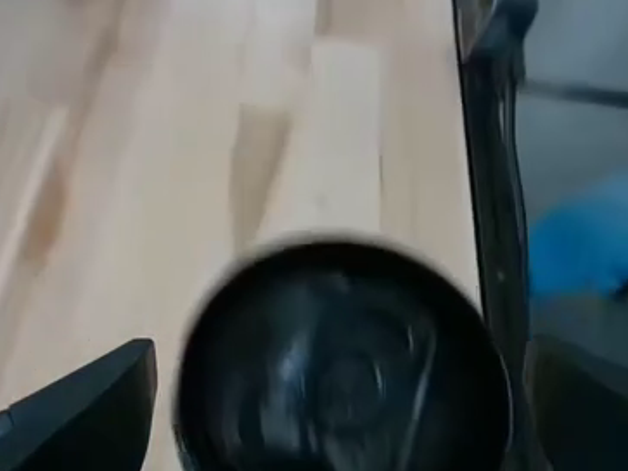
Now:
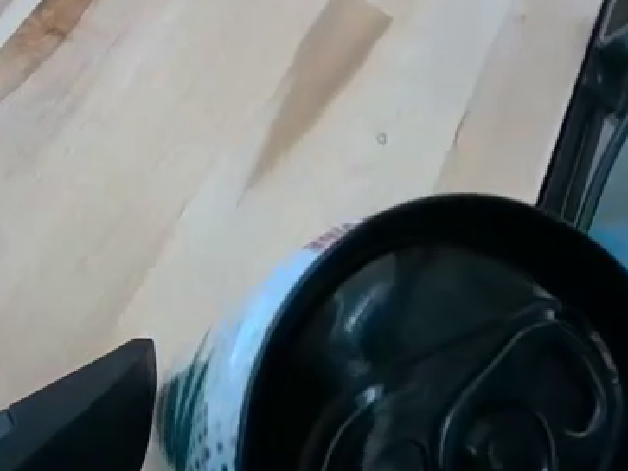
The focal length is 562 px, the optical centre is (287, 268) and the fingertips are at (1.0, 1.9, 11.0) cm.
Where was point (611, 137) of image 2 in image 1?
[504, 120]
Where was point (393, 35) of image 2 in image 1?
[298, 126]
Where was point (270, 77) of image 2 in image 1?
[217, 194]
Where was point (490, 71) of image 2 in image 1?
[387, 118]
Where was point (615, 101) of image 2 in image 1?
[496, 93]
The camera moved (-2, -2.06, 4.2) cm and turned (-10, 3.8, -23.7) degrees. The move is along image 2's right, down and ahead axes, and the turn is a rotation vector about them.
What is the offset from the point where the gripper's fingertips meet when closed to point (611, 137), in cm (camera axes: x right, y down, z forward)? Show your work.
In image 1: (504, 120)
Lens distortion: small
Corrected for the turn = (504, 120) rotated by (10, -3.8, 23.7) degrees = (534, 115)
Parallax in x = 534 - 611 = -77 px
Pixels from centre = 534 - 287 = 247 px
Depth = (focal length * move right - pixels from centre * move ahead) / parallax = (562 * (-2) - 247 * 4.2) / (-77) = (-1124 - 1037.4) / (-77) = -2161.4 / (-77) = 28.1 cm
Right of the camera: about 16.4 cm
Down from the camera: about -6.6 cm
From the fingertips = (right, down, depth) - fingertips = (16.4, -6.6, 28.1) - (1.0, 1.9, 11.0) = (15.4, -8.5, 17.1) cm
Between the fingers? no
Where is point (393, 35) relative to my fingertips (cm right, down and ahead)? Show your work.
In image 1: (298, 126)
Lens distortion: small
Corrected for the turn = (298, 126) rotated by (10, -3.8, 23.7) degrees = (341, 29)
Parallax in x = 341 - 393 = -52 px
Pixels from centre = 341 - 287 = 54 px
Depth = (focal length * move right - pixels from centre * move ahead) / parallax = (562 * (-2) - 54 * 4.2) / (-52) = (-1124 - 226.8) / (-52) = -1350.8 / (-52) = 26.0 cm
Right of the camera = (x - centre x) * depth / focal length = (393 - 287) * 26.0 / 562 = 4.9 cm
Down from the camera = (y - centre y) * depth / focal length = (35 - 268) * 26.0 / 562 = -10.8 cm
From the fingertips = (right, down, depth) - fingertips = (4.9, -10.8, 26.0) - (1.0, 1.9, 11.0) = (3.9, -12.7, 15.0) cm
Between the fingers? no
